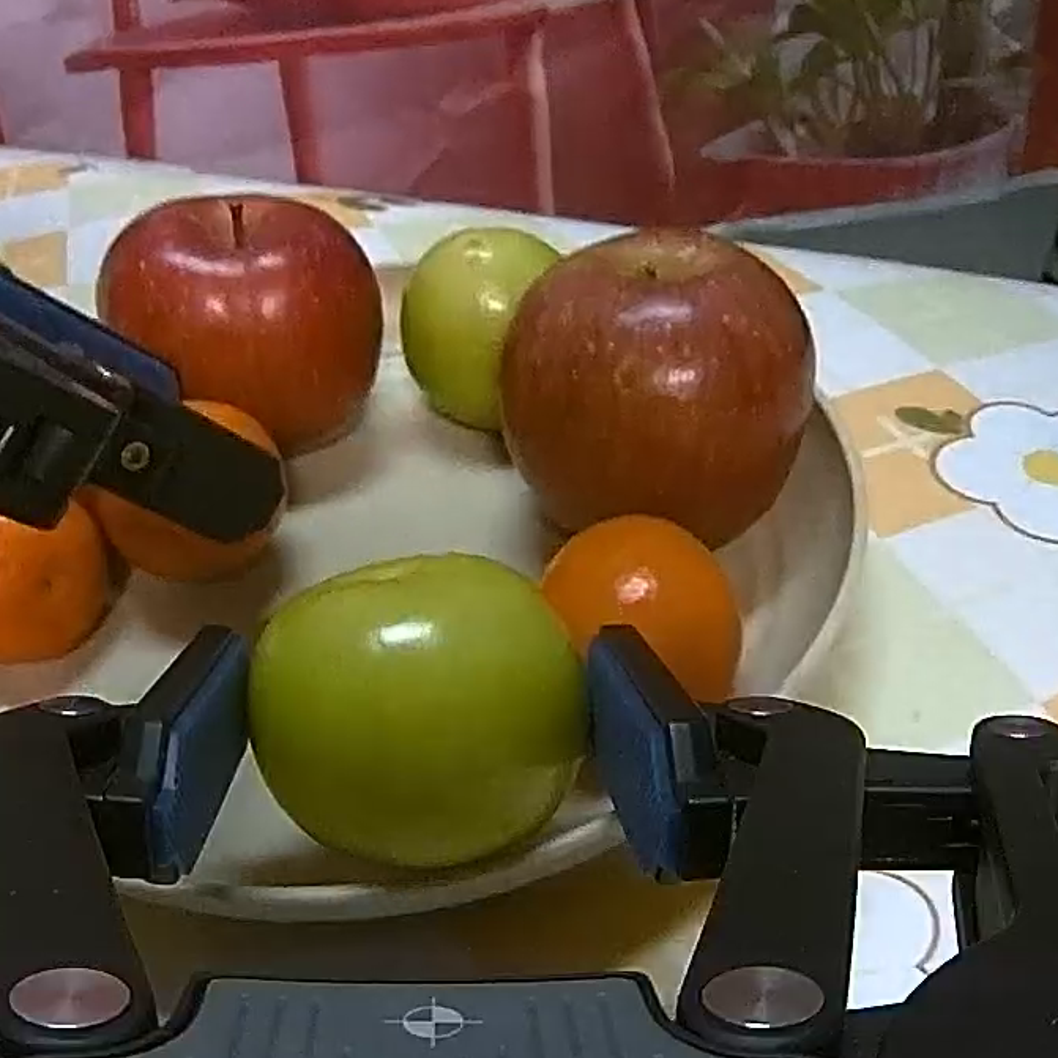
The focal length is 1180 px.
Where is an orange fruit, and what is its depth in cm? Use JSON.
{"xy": [644, 573], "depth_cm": 18.1}
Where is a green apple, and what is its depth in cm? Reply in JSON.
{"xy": [415, 694], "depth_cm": 12.8}
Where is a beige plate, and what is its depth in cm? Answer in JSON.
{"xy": [415, 481], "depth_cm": 26.3}
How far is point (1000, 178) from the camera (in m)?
1.048
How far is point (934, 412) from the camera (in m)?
0.268
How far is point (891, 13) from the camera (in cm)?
94.7
